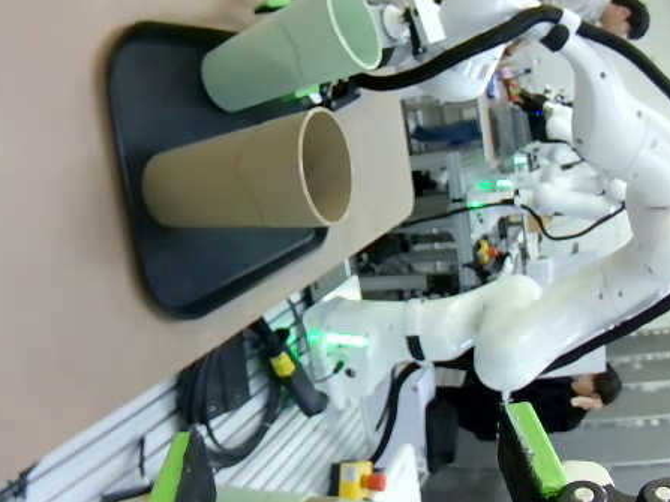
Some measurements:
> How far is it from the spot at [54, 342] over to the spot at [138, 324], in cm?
They're about 8.5cm apart.
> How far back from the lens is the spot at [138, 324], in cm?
I'd estimate 42.4cm.
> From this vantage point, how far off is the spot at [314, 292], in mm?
The depth is 1014mm.
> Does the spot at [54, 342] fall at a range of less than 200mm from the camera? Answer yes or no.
No.
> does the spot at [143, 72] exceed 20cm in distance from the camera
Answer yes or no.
Yes.
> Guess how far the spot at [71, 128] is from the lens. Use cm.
36.6cm from the camera.
